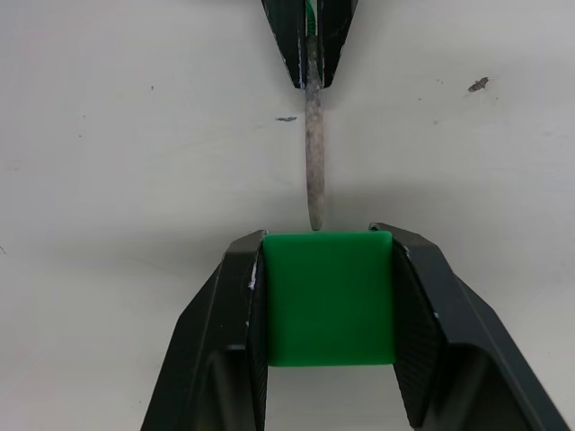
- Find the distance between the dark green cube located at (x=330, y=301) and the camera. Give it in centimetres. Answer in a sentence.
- The estimated depth of the dark green cube located at (x=330, y=301) from the camera is 7.7 cm.
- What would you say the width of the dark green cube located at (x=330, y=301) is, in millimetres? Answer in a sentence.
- The width across the dark green cube located at (x=330, y=301) works out to 27 mm.
